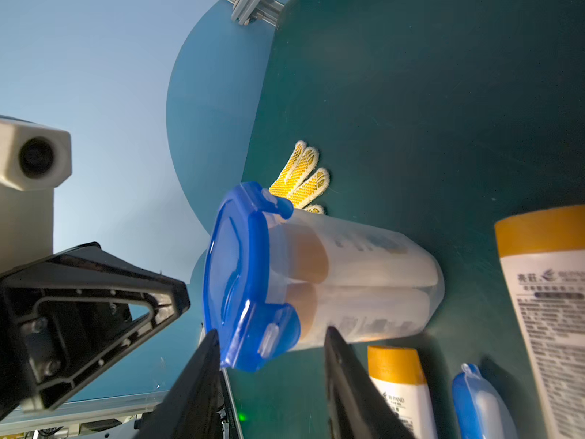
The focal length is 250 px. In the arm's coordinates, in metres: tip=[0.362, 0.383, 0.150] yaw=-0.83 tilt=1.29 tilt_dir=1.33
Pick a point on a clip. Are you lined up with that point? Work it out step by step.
Clip: at (265, 341)
Going straight down, the gripper lands at: (466, 345)
Gap right in the picture ≈ -0.008 m
Gap up in the picture ≈ 0.002 m
Picture right, in the arm's axes = (cos(yaw), sin(yaw)) = (cos(-0.83), sin(-0.83)) = (0.675, -0.738)
Picture up, in the arm's axes = (-sin(yaw), cos(yaw)) = (0.738, 0.675)
Move = gap right × picture right + gap up × picture up = -0.008 × (0.675, -0.738) + 0.002 × (0.738, 0.675) = (-0.004, 0.007) m
Target = tip + move = (0.362, 0.383) + (-0.004, 0.007) = (0.358, 0.390) m
Length of the move = √((-0.004)² + 0.007²) = 0.008 m
Lined up (within 0.02 m)? 0.008 < 0.02, so yes
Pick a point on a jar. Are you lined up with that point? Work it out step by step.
Jar: at (389, 265)
Going straight down, the gripper lands at: (466, 345)
Gap right in the picture ≈ 0.003 m
Gap up in the picture ≈ 0.038 m
Picture right, in the arm's axes = (cos(yaw), sin(yaw)) = (cos(-0.83), sin(-0.83)) = (0.675, -0.738)
Picture up, in the arm's axes = (-sin(yaw), cos(yaw)) = (0.738, 0.675)
Move = gap right × picture right + gap up × picture up = 0.003 × (0.675, -0.738) + 0.038 × (0.738, 0.675) = (0.030, 0.023) m
Target = tip + move = (0.362, 0.383) + (0.030, 0.023) = (0.392, 0.406) m
Length of the move = √(0.030² + 0.023²) = 0.038 m
Lined up (within 0.02 m)? 0.038 ≥ 0.02, so no
